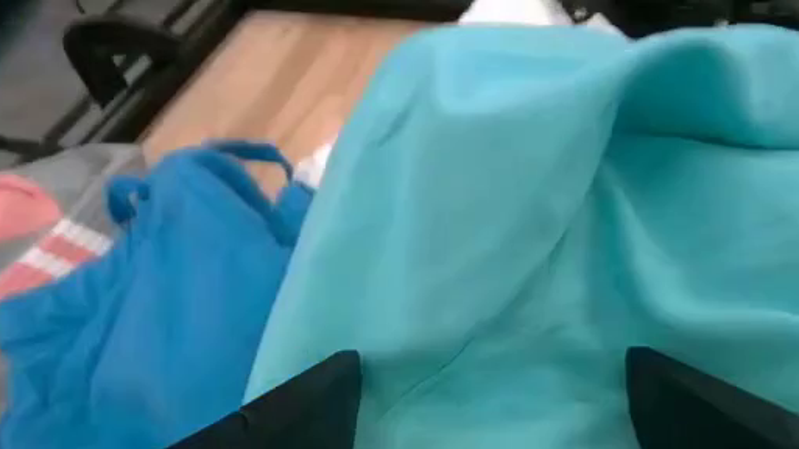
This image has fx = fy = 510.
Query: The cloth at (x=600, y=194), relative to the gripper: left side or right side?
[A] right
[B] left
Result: [A]
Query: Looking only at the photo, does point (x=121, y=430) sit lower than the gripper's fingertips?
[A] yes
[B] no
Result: [A]
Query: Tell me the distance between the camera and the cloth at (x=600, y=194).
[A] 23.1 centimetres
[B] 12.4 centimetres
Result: [B]
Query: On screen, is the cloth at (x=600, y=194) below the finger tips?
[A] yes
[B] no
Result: [B]
